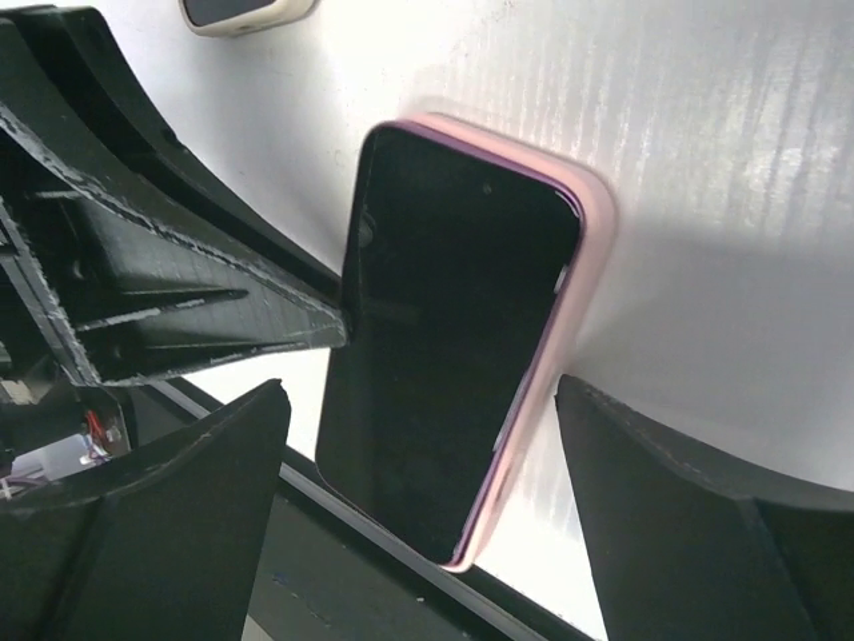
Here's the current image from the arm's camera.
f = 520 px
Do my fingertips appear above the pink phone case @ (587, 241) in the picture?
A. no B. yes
A. no
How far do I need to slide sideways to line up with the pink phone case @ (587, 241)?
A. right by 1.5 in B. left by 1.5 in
A. right by 1.5 in
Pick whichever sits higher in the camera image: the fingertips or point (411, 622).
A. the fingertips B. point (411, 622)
A. the fingertips
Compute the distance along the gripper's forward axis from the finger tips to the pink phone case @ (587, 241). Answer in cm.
1.0 cm
